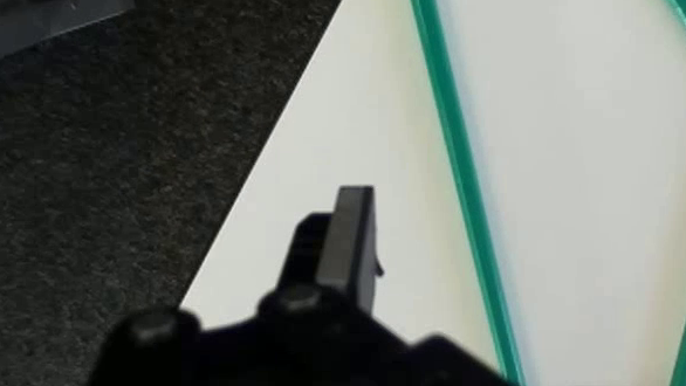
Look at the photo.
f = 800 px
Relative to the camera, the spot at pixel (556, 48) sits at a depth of 12 in.
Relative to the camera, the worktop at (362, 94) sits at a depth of 12 in.
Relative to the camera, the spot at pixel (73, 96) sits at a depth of 43 in.
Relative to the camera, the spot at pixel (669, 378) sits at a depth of 14 in.
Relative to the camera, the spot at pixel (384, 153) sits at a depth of 12 in.
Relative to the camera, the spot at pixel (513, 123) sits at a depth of 12 in.
